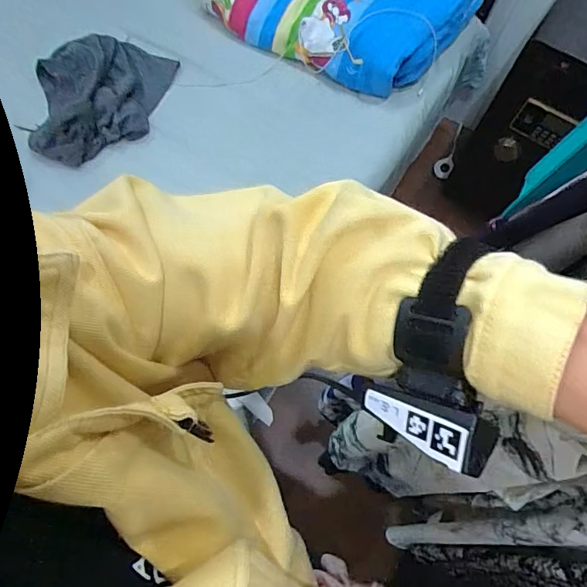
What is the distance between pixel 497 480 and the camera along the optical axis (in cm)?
37.3

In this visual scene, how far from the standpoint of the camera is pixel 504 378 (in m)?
0.20

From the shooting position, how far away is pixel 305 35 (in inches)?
52.97

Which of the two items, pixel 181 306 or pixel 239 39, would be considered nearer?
pixel 181 306

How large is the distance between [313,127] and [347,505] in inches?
49.98

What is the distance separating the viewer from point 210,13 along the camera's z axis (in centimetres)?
150.3

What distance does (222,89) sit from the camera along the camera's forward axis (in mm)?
1453

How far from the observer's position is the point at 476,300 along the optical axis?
0.21 meters

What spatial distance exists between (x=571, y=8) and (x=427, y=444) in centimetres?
148.0

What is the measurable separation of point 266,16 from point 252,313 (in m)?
1.40

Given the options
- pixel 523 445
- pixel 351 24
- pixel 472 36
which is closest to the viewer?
pixel 523 445

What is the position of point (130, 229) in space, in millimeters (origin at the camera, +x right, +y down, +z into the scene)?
(-91, -35, 251)

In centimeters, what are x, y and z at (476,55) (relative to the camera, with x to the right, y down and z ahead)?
(68.0, -88.4, 167.6)

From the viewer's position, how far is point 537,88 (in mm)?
1380

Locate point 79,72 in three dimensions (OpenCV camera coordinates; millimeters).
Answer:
(-643, -663, 1349)

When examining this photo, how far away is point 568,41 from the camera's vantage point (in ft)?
4.06

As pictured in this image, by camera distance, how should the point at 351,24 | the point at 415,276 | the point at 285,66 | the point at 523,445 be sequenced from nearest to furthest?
the point at 415,276
the point at 523,445
the point at 351,24
the point at 285,66

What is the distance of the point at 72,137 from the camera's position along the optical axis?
1.30 meters

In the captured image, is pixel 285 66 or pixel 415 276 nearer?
pixel 415 276

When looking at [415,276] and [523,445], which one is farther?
[523,445]

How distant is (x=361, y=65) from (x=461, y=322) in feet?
4.36

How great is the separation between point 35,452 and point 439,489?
0.44 metres

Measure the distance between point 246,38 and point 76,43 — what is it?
1.713 feet
